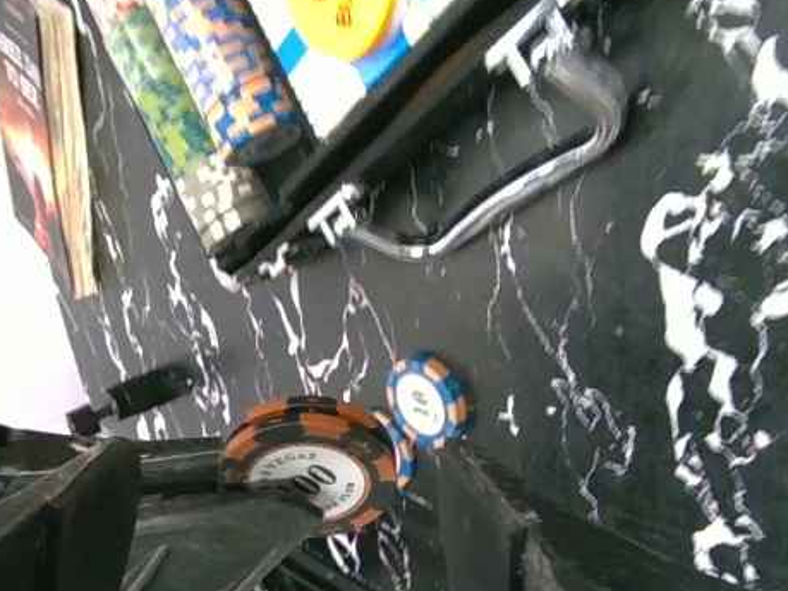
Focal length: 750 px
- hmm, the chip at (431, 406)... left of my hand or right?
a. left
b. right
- b.
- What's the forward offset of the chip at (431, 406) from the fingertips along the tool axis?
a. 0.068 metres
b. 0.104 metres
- b.
